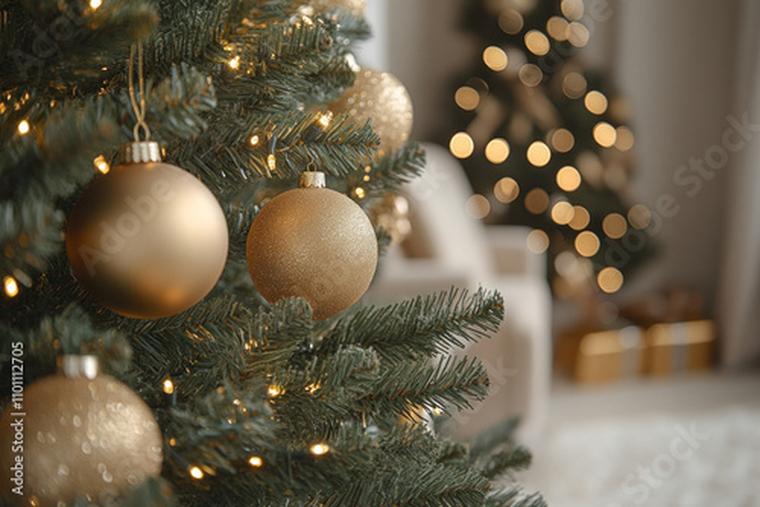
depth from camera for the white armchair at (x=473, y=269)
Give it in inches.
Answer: 121.1
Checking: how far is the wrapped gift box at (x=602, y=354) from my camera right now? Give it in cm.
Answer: 341.0
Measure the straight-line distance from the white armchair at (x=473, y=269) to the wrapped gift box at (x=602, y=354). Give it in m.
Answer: 0.629
